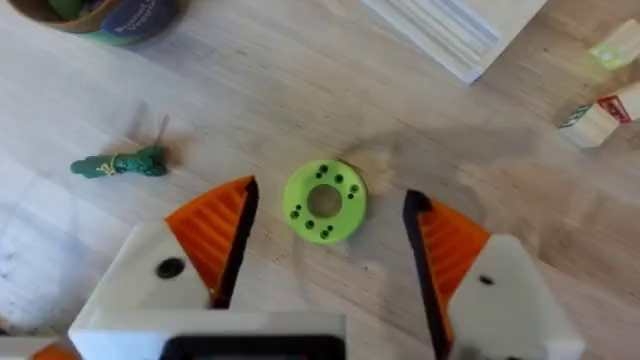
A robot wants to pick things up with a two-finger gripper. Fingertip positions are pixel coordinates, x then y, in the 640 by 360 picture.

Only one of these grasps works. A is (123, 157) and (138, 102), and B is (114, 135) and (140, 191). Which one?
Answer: B

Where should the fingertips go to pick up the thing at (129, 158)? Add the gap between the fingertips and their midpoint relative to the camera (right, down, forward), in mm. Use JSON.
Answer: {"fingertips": [[124, 145], [124, 183]], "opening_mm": 44, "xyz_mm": [-231, -11, 423]}

